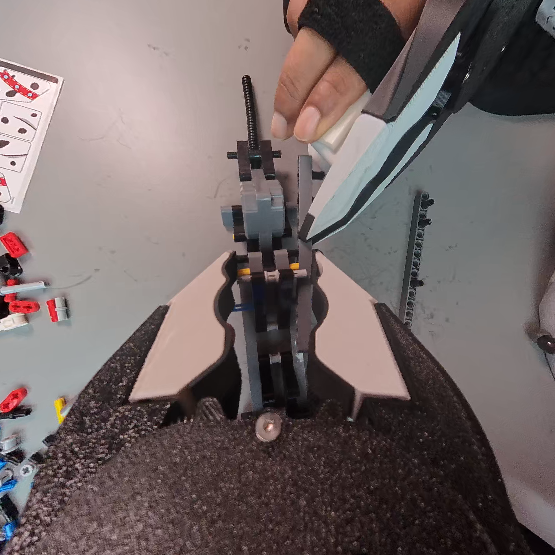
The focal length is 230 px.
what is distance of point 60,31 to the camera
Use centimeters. 17.6 cm
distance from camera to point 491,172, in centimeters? 20.5 cm
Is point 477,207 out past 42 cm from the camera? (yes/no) no
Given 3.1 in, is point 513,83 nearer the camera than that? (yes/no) no
